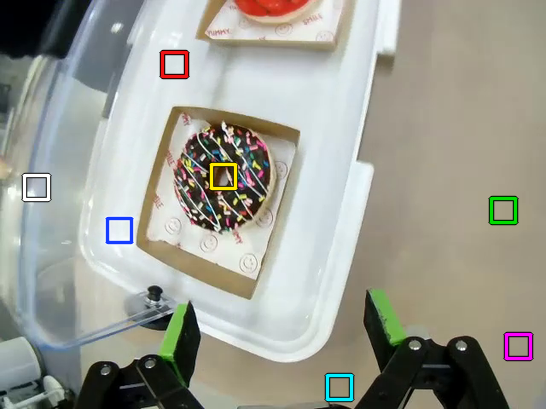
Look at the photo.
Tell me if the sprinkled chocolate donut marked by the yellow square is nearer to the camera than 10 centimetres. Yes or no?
No.
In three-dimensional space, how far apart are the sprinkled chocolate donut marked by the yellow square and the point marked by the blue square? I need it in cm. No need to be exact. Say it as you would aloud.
Seventeen centimetres.
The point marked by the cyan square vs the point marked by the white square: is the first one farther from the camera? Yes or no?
Yes.
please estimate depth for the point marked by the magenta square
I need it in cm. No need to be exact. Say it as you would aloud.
Twenty centimetres.
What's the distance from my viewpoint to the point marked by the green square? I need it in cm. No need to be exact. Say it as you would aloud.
Twenty-one centimetres.
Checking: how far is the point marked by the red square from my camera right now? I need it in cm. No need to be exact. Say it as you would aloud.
Thirty-one centimetres.
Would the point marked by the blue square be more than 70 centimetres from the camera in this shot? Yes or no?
No.
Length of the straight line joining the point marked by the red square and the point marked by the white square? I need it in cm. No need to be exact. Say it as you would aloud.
Twenty-four centimetres.
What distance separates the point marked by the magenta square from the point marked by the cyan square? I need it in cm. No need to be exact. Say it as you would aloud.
Eighteen centimetres.
